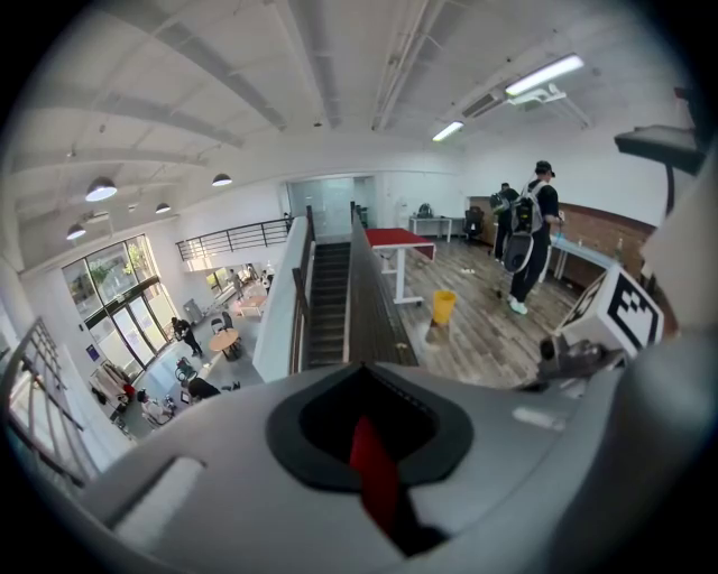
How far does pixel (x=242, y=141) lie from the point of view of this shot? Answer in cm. Close to 302.2 cm.
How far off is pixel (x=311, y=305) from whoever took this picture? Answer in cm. Looks like 362.2 cm.
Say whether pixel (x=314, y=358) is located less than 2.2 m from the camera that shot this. No.
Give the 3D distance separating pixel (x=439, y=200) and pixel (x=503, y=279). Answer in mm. Somewhere around 3367 mm.
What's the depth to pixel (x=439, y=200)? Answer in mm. About 4388 mm.
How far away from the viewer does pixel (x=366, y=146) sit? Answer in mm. Somewhere near 3804 mm.
